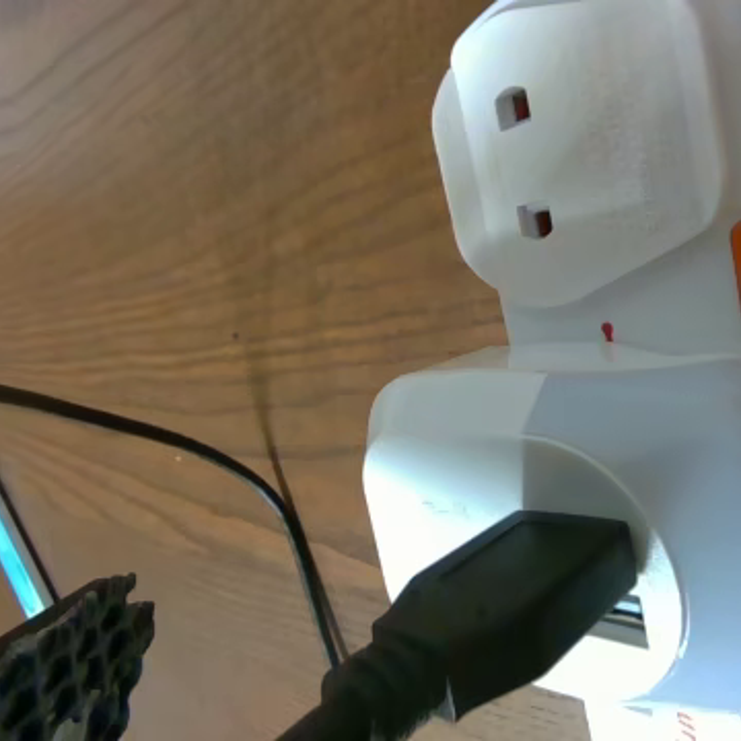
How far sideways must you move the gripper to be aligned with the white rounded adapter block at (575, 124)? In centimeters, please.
Right 2.0 centimeters.
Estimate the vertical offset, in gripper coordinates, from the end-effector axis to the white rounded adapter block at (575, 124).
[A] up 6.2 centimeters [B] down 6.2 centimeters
A
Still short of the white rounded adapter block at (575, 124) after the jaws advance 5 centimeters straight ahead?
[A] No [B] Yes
A
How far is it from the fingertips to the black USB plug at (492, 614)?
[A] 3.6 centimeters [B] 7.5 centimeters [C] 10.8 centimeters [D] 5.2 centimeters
A
